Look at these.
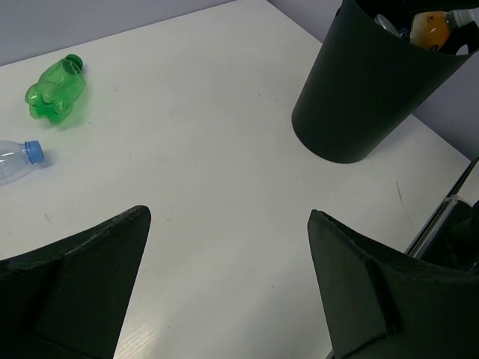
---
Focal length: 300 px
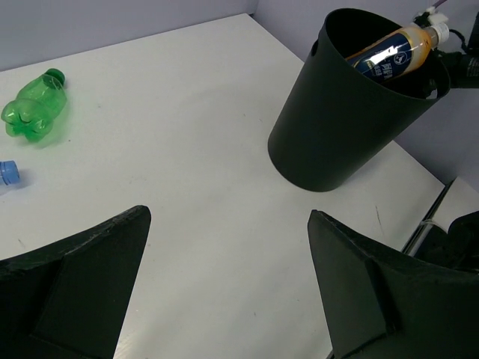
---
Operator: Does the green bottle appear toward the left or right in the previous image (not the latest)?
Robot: Left.
